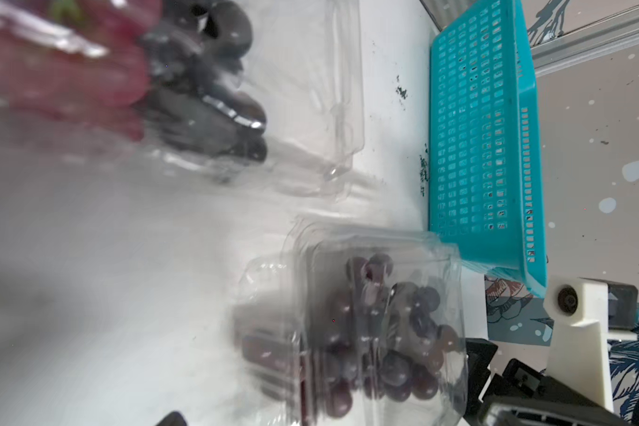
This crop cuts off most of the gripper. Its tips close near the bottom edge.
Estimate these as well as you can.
[request] Is the tool tip left of the turquoise basket near (486, 214)? Write 1 for yes and 0 for no.
[reply] 1
[request] Robot, how far forward along the gripper's pointing direction is the turquoise basket near (486, 214) from your fingertips?
[reply] ~0.248 m
